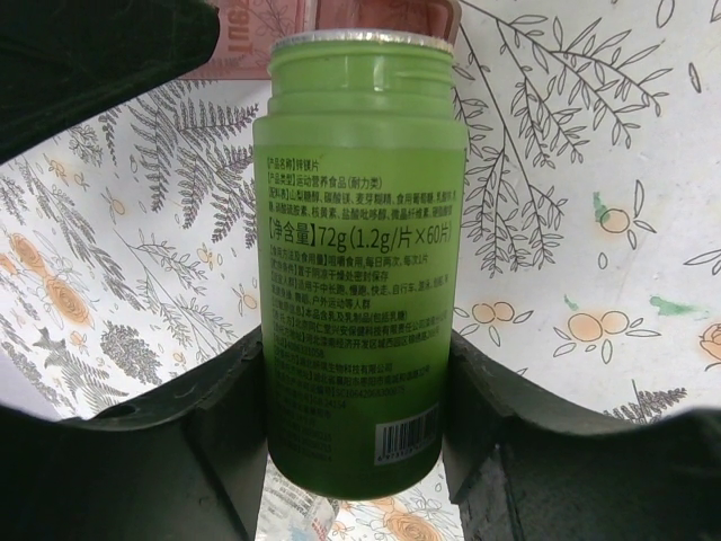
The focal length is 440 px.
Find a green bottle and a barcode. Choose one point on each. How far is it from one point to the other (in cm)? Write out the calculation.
Green bottle: pixel (362, 140), depth ≈ 8.0 cm
Barcode: pixel (403, 438), depth ≈ 10.3 cm
Difference in the image plane ≈ 6.4 cm
Depth difference = 10.3 − 8.0 = 2.3 cm
Distance = √(difference in the image plane² + depth difference²) = √(6.4² + 2.3²) = 6.8 cm
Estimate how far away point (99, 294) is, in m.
0.291
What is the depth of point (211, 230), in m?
0.215
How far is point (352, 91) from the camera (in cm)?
8.1
